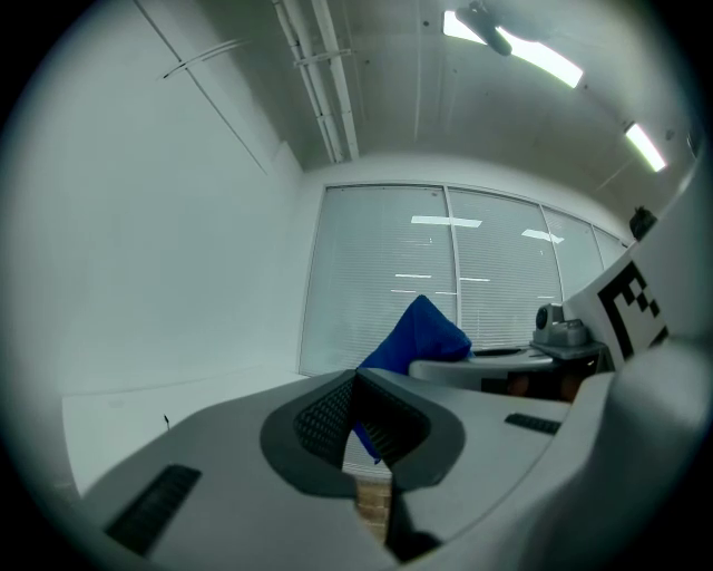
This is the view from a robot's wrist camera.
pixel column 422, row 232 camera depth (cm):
129.8
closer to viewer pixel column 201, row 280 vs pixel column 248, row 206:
pixel column 201, row 280
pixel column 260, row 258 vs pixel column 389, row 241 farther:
pixel column 389, row 241
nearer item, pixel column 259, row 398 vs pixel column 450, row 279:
pixel column 259, row 398
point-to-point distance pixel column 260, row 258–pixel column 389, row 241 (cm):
98.2
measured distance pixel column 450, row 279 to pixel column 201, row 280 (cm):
155.4
